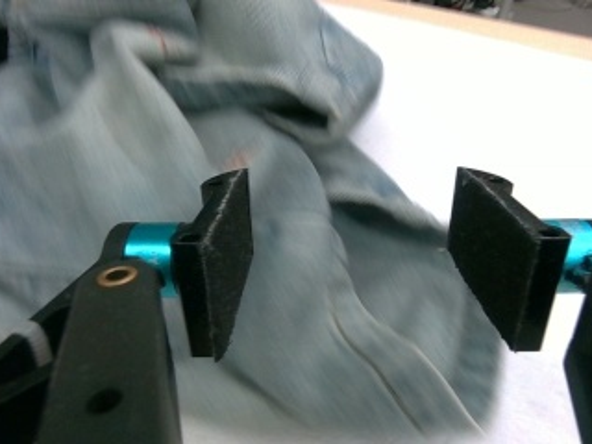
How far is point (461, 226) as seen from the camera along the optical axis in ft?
0.33

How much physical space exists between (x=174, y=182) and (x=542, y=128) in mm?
229

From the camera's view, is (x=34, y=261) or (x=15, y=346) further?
(x=34, y=261)

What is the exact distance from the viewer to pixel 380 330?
0.497 ft

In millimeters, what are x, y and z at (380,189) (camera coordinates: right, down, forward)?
(41, -16, 193)

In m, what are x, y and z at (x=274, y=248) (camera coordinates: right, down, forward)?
(-0.009, 0.011, 0.168)

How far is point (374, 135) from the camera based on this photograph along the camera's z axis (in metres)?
0.26

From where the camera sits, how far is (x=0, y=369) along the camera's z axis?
6.4 centimetres

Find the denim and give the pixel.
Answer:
(115, 139)

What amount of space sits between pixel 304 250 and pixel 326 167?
50 mm

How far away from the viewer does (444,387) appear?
0.14 m

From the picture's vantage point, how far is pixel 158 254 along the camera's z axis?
8.1 centimetres

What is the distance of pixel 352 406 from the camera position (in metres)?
0.14

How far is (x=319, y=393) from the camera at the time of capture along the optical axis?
0.14 meters

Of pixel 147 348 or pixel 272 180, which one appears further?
pixel 272 180

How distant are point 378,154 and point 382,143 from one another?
0.01m

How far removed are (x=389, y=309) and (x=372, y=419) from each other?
0.05 metres
